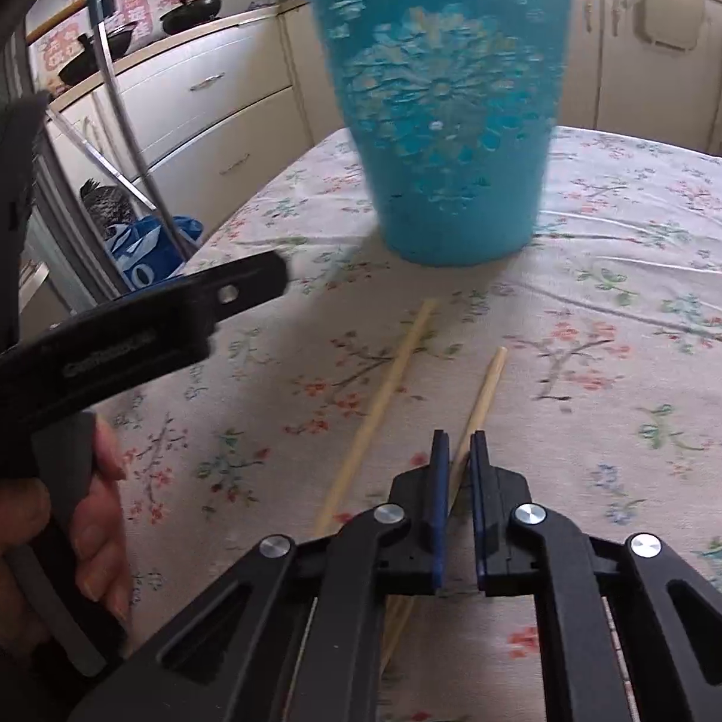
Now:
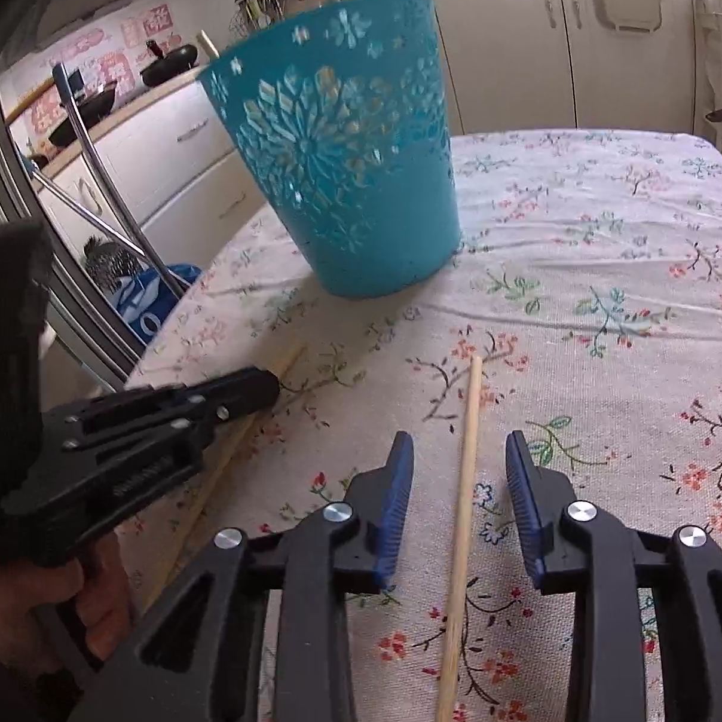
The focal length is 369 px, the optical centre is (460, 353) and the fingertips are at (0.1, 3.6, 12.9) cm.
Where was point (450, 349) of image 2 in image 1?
[551, 331]
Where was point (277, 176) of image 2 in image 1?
[394, 114]
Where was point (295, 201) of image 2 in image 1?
[405, 147]
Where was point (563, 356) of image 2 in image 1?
[658, 349]
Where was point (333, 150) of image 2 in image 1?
[470, 102]
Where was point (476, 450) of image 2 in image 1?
[593, 432]
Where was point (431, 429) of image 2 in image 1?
[546, 409]
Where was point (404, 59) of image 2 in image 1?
[555, 34]
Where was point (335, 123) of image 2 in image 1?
[483, 75]
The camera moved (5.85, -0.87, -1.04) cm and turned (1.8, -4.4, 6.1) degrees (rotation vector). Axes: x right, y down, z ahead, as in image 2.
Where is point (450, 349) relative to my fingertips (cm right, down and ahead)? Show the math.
In image 1: (551, 331)
Lens distortion: small
Without the rotation = (551, 331) rotated by (-1.8, 4.4, -6.1) degrees = (579, 331)
Parallax in x = 579 - 450 = 129 px
Pixels from centre = 579 - 460 = 119 px
Depth = (focal length * move right - pixels from centre * move ahead) / parallax = (369 * 5.85 - 119 * (-1.04)) / 129 = (2158.65 - (-123.76)) / 129 = 2282.41 / 129 = 17.7 cm
Right of the camera = (x - centre x) * depth / focal length = (450 - 460) * 17.7 / 369 = -0.5 cm
Down from the camera = (y - centre y) * depth / focal length = (349 - 353) * 17.7 / 369 = -0.2 cm
Offset = (right, down, depth) - fingertips = (-0.5, -0.2, 17.7) - (0.1, 3.6, 12.9) = (-0.6, -3.8, 4.8) cm
Between the fingers? no
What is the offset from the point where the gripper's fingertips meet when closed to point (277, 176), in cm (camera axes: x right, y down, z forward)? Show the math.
In image 1: (394, 114)
Lens distortion: too large to triangulate
Depth: about 14.5 cm
Right of the camera: about -8.7 cm
Down from the camera: about -8.5 cm
Offset = (right, down, depth) - fingertips = (-8.7, -8.5, 14.5) - (0.1, 3.6, 12.9) = (-8.8, -12.1, 1.6) cm
Between the fingers? no
